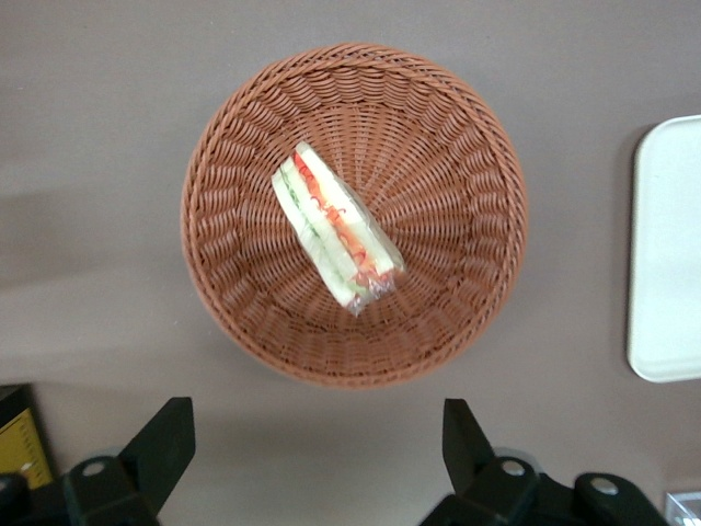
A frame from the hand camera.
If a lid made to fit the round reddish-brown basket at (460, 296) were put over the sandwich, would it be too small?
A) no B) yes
A
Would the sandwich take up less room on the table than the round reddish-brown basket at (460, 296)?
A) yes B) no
A
